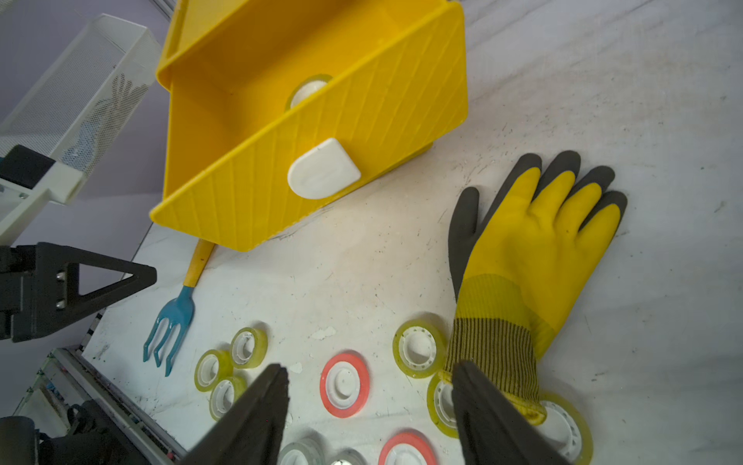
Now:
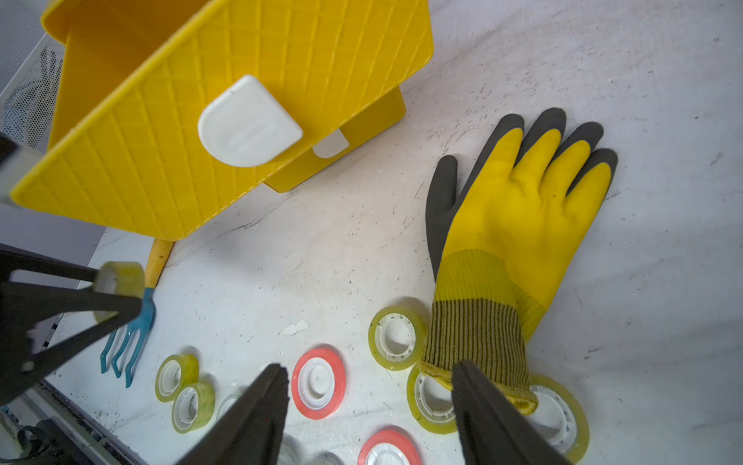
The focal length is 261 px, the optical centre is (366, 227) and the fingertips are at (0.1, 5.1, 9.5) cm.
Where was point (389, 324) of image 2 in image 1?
[411, 336]
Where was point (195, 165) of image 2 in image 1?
[275, 196]
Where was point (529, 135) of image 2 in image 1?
[546, 174]
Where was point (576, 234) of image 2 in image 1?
[586, 267]
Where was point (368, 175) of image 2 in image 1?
[395, 199]
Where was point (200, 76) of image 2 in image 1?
[296, 137]
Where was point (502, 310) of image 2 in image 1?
[517, 331]
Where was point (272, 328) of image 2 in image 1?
[302, 332]
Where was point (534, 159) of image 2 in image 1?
[550, 197]
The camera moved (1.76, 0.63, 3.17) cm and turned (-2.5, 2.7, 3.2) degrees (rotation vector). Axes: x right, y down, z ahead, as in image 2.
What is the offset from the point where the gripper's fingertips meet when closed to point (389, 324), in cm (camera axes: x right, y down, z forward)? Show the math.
Same point in image 1: (411, 336)
Lens distortion: small
Without the rotation = (411, 336) rotated by (2.5, -2.7, -3.2) degrees = (403, 320)
Disparity in x = 403 − 389 = 14 px
Pixels from centre = 403 − 366 = 37 px
Depth = (focal length × move right − pixels from centre × move ahead) ÷ disparity = (261 × 1.76 − 37 × 3.17) ÷ 14 = (459.36 − 117.29) ÷ 14 = 342.07 ÷ 14 = 24.4 cm
Right of the camera ≈ 2.1 cm
Down from the camera ≈ 8.5 cm
From the fingertips = (right, down, depth) − fingertips = (2.1, 8.5, 24.4) − (0.1, 5.1, 9.5) = (2.0, 3.4, 14.9) cm
Is that point where the fingertips would close? no
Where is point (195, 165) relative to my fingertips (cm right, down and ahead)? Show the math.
Same point in image 1: (275, 196)
Lens distortion: small
Without the rotation = (275, 196) rotated by (2.5, -2.7, -3.2) degrees = (258, 189)
Disparity in x = 258 − 195 = 63 px
Pixels from centre = 258 − 366 = -108 px
Depth = (focal length × move right − pixels from centre × move ahead) ÷ disparity = (261 × 1.76 − (-108) × 3.17) ÷ 63 = (459.36 − (-342.36)) ÷ 63 = 801.72 ÷ 63 = 12.7 cm
Right of the camera ≈ -8.4 cm
Down from the camera ≈ -2.8 cm
From the fingertips = (right, down, depth) − fingertips = (-8.4, -2.8, 12.7) − (0.1, 5.1, 9.5) = (-8.5, -7.9, 3.2) cm
Is that point where the fingertips would close? no
